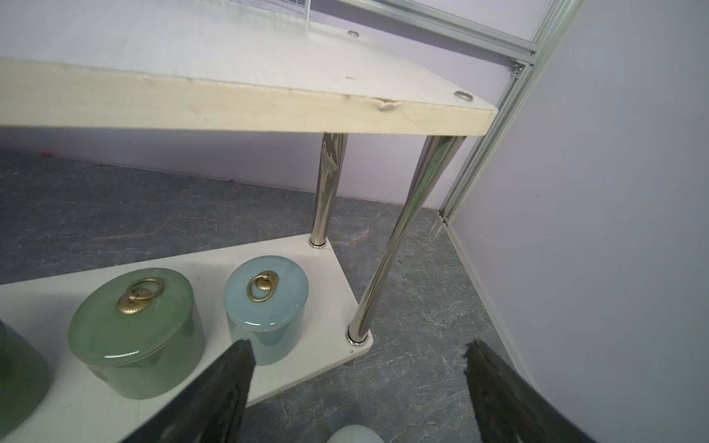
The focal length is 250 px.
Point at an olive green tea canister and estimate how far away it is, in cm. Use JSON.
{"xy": [136, 334], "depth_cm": 19.3}
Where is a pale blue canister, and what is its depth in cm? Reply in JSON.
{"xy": [267, 285], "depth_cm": 24.2}
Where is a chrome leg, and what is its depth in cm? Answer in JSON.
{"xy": [441, 146], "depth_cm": 16.0}
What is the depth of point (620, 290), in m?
0.35
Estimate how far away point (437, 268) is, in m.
0.56
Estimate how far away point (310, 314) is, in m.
0.34
